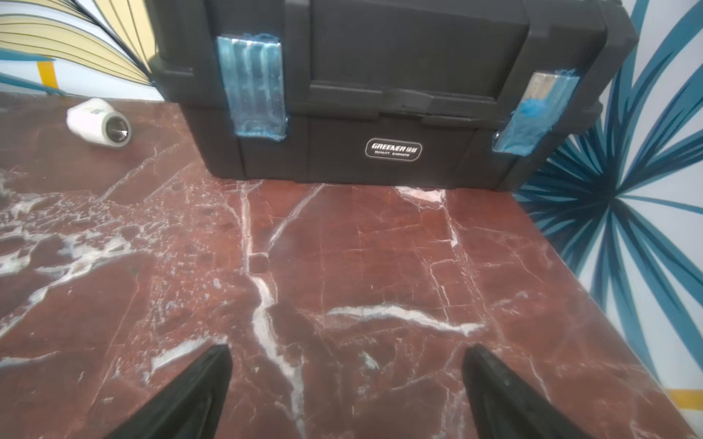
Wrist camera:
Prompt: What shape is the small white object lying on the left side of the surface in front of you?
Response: It is roughly cylindrical, with a round dark end.

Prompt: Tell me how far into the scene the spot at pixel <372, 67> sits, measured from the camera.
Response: Approximately 20.1 centimeters.

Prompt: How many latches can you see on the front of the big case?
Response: Two latches

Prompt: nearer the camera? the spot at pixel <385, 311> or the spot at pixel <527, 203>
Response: The spot at pixel <385, 311>.

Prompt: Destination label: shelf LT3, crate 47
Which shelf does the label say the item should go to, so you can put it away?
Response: The label says it should go to shelf LT3.

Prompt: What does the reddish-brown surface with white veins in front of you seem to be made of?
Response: Marble or similar polished stone

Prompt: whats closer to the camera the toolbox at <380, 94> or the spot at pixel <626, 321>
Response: The toolbox at <380, 94>.

